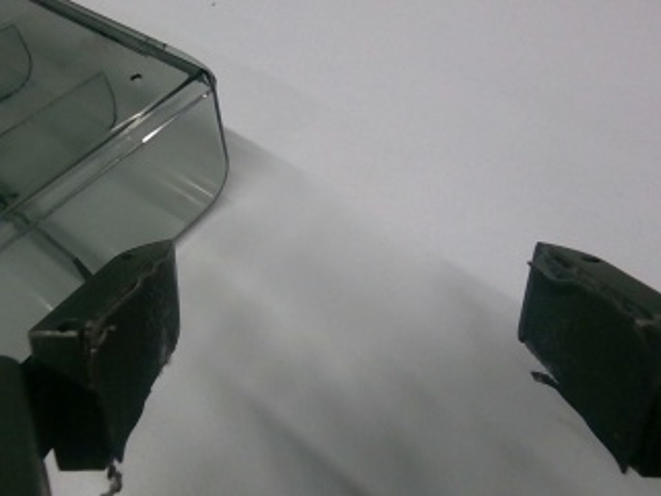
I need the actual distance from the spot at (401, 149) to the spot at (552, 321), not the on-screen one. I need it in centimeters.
~11.1 cm
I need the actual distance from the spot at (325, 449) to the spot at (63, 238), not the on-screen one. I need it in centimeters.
~11.2 cm
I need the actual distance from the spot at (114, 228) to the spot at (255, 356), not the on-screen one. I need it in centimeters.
~7.0 cm
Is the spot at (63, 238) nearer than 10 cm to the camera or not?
No
